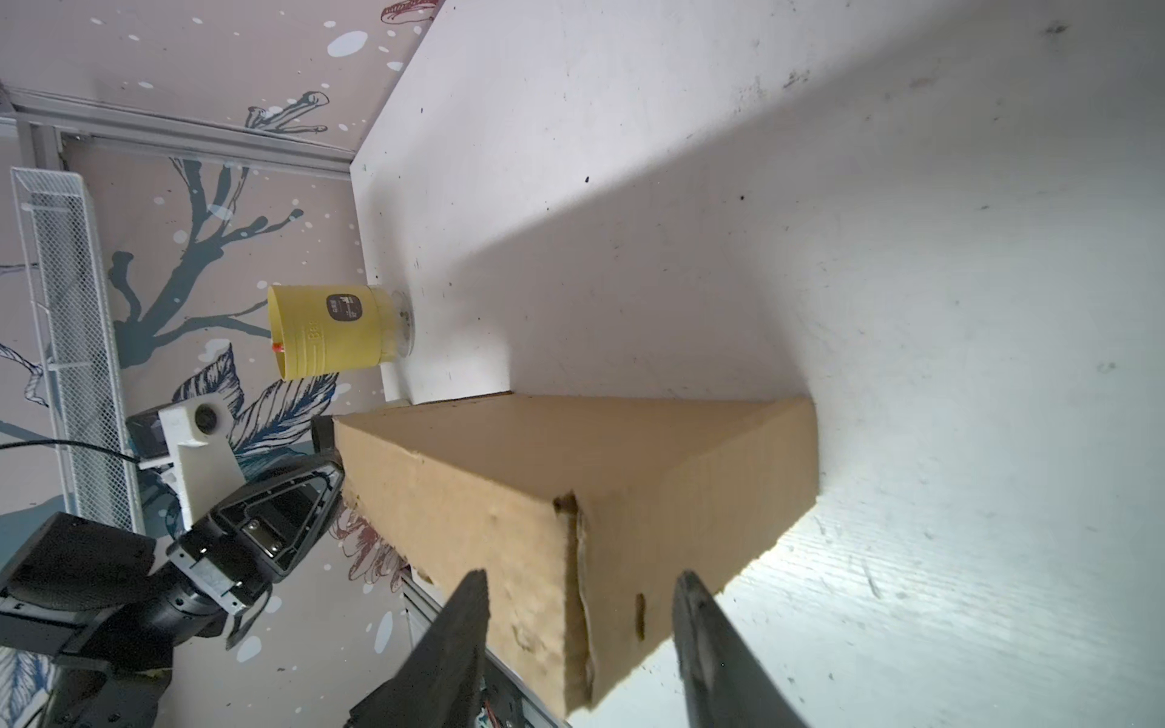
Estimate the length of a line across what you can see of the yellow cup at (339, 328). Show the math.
True span ≈ 10.6 cm
Opposite edges: (339, 285), (340, 370)
Span in the image = √((340 − 339)² + (370 − 285)²) = 85 px
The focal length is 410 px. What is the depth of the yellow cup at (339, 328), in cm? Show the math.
Depth = focal length × true span / span in the image = 410 × 10.6 / 85 = 51.1 cm
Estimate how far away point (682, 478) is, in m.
0.135
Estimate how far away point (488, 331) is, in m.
0.435
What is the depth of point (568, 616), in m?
0.108
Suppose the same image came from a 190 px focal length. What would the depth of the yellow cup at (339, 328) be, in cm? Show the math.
Depth = focal length × true span / span in the image = 190 × 10.6 / 85 = 23.7 cm
